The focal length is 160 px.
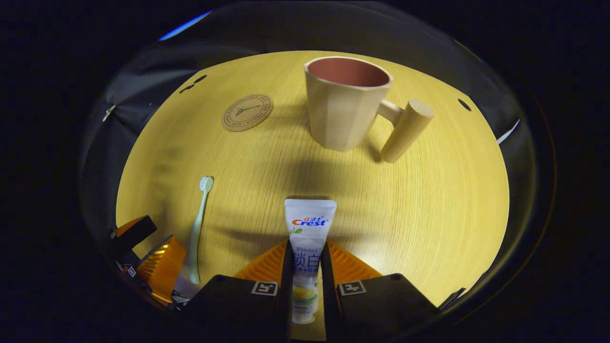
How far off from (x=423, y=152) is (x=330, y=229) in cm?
17.1

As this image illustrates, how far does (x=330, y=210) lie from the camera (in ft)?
0.39

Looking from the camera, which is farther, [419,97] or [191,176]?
[419,97]

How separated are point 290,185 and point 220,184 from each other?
0.09 m

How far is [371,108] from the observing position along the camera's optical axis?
0.11 meters

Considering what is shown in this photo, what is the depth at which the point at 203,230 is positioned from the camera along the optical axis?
0.15 metres

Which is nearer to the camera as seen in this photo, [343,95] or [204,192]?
[343,95]

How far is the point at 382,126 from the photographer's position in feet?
0.60

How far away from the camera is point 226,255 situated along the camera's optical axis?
0.14 metres

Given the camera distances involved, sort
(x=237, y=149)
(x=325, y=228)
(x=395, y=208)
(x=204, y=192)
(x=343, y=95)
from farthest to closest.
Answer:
(x=237, y=149) > (x=204, y=192) > (x=395, y=208) > (x=325, y=228) > (x=343, y=95)

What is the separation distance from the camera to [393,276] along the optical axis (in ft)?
0.20

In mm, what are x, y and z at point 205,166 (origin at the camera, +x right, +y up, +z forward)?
(-145, 14, 188)

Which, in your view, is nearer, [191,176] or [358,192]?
[358,192]

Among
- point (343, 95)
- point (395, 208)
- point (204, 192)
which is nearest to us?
point (343, 95)

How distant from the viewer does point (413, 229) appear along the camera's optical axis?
0.13 m

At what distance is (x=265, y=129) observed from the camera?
19.9 cm

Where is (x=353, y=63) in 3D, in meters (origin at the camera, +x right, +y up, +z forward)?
(0.051, 0.134, 0.113)

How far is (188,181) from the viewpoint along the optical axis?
0.18m

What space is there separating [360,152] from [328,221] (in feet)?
0.33

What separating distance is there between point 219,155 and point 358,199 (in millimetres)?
191

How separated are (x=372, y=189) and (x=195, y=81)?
2.146 ft

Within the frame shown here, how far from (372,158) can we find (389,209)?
6.9 centimetres

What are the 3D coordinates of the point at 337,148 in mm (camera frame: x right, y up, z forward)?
(36, 35, 171)
